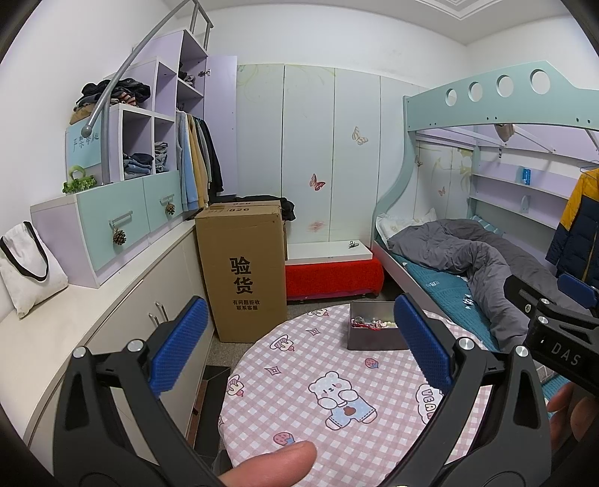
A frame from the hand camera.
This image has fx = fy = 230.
The spot at (299, 45) closer than the tall cardboard box at (241, 274)? Return a boolean.
=> False
Depth of the spot at (435, 259) from the viewer?
=> Approximately 1.31 metres
Between the spot at (166, 195) and the spot at (282, 97), how much farther out is the latter?
=> Approximately 0.58 metres
